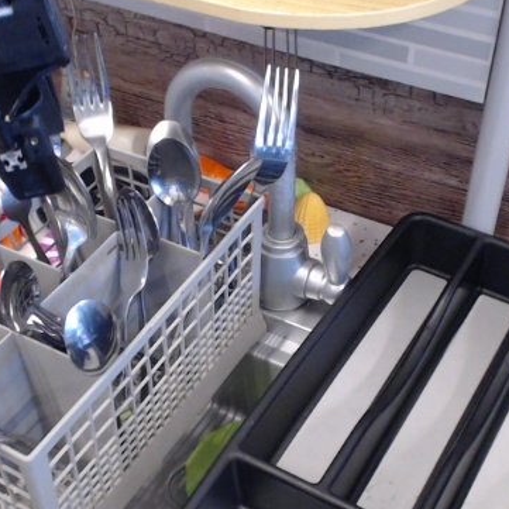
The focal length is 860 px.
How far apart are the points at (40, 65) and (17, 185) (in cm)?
6.4
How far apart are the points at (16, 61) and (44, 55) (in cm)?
1.4
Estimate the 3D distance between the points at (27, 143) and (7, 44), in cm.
4.6
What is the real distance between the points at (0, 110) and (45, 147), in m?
0.03
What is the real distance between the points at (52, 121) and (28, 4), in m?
0.10
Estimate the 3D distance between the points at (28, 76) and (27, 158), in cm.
3.9
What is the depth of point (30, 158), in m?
0.42
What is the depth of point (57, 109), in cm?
48.2
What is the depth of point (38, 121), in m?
0.42
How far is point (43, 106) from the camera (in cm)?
47.9
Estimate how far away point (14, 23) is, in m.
0.40
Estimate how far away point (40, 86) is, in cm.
46.9
